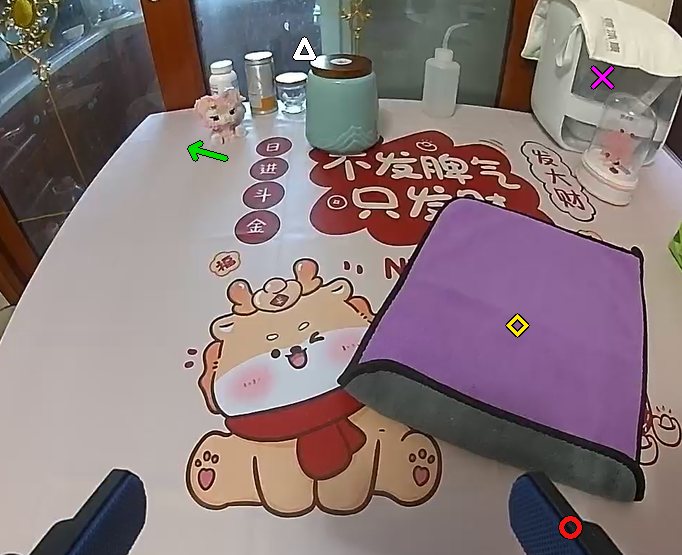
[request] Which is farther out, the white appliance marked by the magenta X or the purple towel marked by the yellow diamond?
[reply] The white appliance.
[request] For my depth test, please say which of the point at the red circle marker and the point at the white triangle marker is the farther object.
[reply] The point at the white triangle marker.
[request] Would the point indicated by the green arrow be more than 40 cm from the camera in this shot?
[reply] Yep.
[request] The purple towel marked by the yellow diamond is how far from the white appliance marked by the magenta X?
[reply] 51.8 cm.
